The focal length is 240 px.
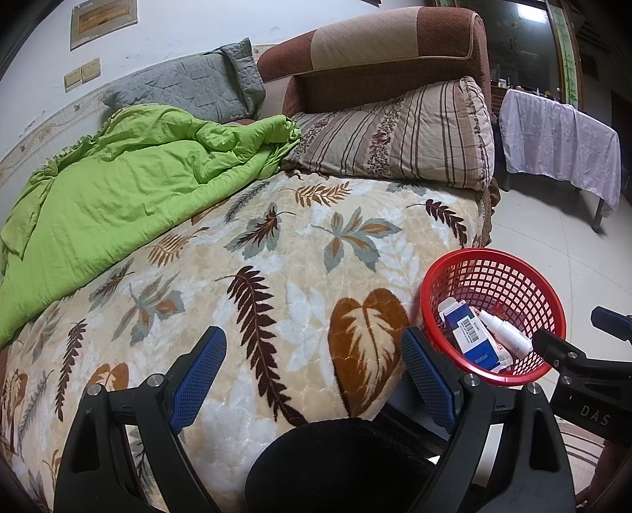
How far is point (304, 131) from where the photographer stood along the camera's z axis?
72.4 centimetres

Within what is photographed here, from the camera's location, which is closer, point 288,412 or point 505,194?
point 288,412

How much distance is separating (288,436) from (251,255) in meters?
0.291

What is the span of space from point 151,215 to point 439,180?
2.350ft

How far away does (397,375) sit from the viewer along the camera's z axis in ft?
0.843

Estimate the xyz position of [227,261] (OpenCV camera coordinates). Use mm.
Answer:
(-144, -3, 388)

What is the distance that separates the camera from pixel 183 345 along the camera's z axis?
0.840 ft

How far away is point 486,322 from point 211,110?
41.64 inches

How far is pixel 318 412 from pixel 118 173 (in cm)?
79.6

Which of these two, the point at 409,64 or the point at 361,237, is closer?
the point at 361,237

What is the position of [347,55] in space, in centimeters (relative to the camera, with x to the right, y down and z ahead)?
(10.8, -67.9, 57.4)

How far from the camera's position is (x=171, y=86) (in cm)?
60.4

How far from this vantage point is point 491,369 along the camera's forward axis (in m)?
0.184

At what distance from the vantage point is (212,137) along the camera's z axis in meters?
0.648

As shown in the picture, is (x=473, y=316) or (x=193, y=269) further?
(x=193, y=269)

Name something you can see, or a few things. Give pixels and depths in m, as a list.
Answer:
- green quilt [130,197]: 0.523 m
- bed blanket [277,284]: 0.315 m

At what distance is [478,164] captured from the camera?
388 mm

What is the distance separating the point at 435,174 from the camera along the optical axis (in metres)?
0.448
